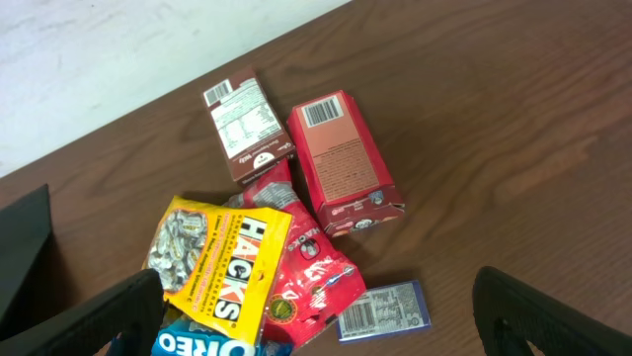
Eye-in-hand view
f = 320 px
estimated depth of the red carton at (x=340, y=162) (millimeters)	313
width (the brownish carton at (x=247, y=125)) (millimeters)	70
distance between the brownish carton at (x=247, y=125) and the red carton at (x=340, y=162) (millimeters)	129
breadth of the red carton at (x=340, y=162) (millimeters)	80
estimated depth of the brownish carton at (x=247, y=125) (millimeters)	375
